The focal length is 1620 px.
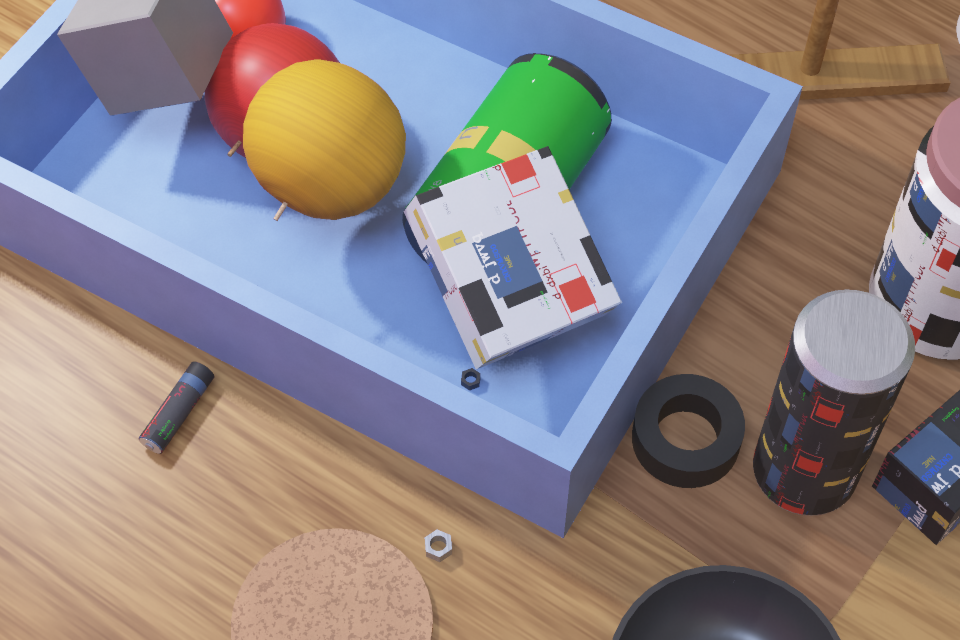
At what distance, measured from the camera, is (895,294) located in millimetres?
832

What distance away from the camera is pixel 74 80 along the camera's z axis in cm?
91.5

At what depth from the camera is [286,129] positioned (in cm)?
78.8

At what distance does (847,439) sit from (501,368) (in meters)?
0.196

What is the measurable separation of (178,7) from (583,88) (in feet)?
0.713

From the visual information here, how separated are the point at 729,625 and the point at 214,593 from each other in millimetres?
249

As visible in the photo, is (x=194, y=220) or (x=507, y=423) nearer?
(x=507, y=423)

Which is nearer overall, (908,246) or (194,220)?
(908,246)

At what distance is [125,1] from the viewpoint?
2.732 ft

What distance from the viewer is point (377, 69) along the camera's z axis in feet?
3.136

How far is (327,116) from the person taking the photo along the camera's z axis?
0.787 m

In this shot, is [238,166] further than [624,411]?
Yes

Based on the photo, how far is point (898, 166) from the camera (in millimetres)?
922

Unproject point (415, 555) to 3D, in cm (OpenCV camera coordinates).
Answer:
(-3.2, 11.6, 79.9)

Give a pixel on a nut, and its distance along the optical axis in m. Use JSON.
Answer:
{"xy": [438, 537], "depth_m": 0.799}

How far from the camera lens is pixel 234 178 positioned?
914 mm

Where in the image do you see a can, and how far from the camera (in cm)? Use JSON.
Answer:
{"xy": [831, 400], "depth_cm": 70.7}

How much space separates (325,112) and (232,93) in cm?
9.5

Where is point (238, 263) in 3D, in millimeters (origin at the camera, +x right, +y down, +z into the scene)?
(-132, -31, 884)
